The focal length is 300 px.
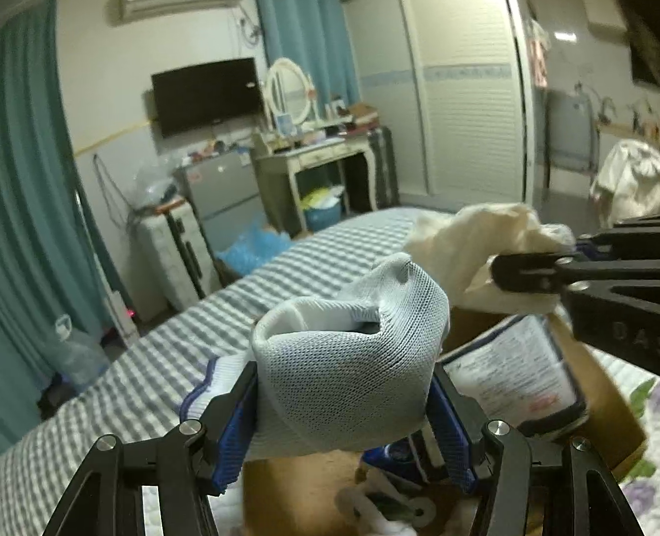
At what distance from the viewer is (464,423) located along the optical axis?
67 mm

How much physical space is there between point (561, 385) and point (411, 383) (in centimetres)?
10.9

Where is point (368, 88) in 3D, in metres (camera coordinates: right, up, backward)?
(0.314, 1.575, -2.317)

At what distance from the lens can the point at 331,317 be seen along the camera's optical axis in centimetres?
9.8

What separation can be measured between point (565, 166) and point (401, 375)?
3.317 meters

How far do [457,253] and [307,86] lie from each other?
2.325 m

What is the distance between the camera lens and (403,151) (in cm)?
238.3

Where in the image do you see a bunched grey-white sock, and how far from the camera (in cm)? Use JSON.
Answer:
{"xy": [346, 363], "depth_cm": 8.1}

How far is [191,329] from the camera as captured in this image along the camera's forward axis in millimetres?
358

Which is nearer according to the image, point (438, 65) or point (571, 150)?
point (438, 65)

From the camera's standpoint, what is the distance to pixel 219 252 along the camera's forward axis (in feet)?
5.129

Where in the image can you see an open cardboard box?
(607,393)

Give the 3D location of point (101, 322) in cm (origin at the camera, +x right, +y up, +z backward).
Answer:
(-147.3, -31.5, -152.1)

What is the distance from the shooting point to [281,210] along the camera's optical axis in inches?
78.42

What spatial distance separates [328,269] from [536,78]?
7.689 feet

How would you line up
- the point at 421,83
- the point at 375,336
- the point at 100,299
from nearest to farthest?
the point at 375,336
the point at 100,299
the point at 421,83

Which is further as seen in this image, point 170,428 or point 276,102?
point 276,102

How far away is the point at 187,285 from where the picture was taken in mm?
1481

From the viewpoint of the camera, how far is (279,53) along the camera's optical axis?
1.801 meters
